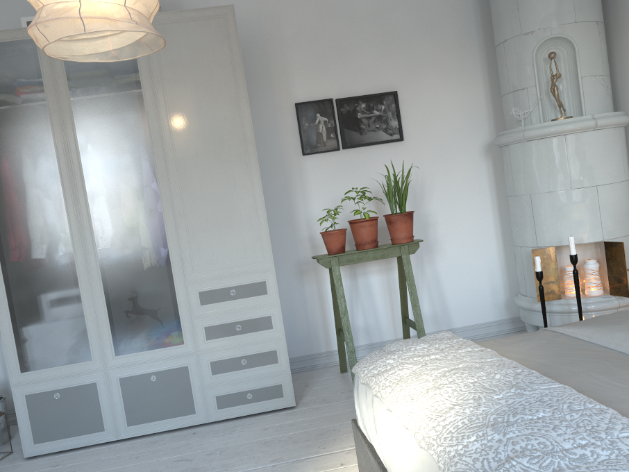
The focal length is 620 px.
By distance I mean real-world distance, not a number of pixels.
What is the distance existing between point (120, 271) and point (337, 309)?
2.76m

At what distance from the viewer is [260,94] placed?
13.1ft

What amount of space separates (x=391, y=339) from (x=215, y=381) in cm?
139

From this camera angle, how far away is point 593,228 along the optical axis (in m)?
3.52

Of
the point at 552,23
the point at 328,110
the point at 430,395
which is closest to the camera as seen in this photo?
the point at 430,395

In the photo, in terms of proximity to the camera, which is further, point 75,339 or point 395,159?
point 75,339

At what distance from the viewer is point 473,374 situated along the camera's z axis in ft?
5.25

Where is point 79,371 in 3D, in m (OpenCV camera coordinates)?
(-1.22, 0.71, 3.18)

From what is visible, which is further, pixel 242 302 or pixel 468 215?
pixel 468 215

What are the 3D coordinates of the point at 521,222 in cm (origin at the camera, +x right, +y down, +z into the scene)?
(126, -8, 376)

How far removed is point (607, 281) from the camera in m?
3.60

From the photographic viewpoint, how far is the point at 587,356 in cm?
180

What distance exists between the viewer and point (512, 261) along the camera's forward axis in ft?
14.1

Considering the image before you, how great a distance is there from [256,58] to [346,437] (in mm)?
2421

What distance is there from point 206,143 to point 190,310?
886 mm

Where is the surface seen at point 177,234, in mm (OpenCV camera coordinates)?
(-719, -5, 3216)

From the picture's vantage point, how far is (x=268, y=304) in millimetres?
3302

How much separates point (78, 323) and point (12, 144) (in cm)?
193

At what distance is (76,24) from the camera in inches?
56.9

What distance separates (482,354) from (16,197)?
16.9ft

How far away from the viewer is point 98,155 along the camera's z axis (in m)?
5.72

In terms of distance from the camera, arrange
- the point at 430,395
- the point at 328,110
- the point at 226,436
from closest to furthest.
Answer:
the point at 430,395 → the point at 226,436 → the point at 328,110
